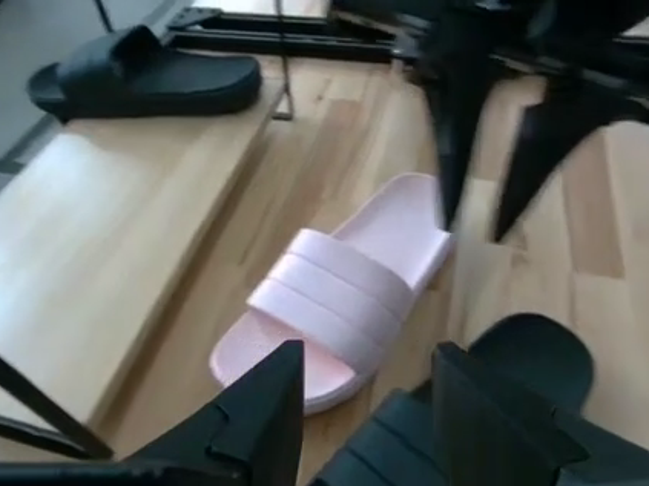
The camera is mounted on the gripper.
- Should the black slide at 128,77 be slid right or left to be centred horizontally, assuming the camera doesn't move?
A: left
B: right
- B
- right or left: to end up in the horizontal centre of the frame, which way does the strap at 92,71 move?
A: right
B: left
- A
